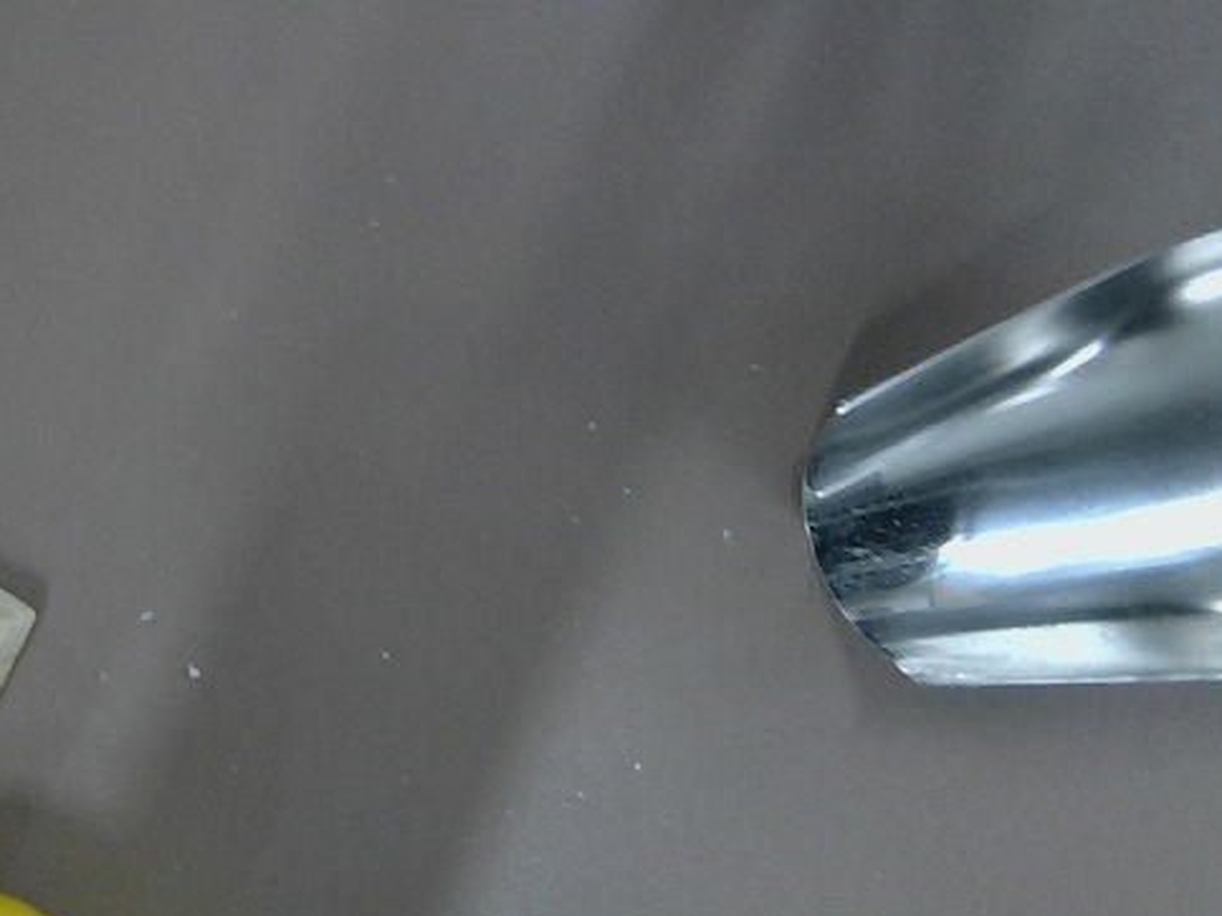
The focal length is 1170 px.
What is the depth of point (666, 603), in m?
0.300
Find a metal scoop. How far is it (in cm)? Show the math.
Location: (1086, 494)
Endpoints: (1066, 293), (1073, 680)
Size in the image = sqrt((1073 - 1066)^2 + (680 - 293)^2) = 387 px
Actual size ≈ 8.9 cm
Distance from the camera = focal length * actual size / size in the image = 1170 * 8.9 / 387 = 26.9 cm
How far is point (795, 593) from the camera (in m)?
0.297
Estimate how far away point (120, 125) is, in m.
0.316
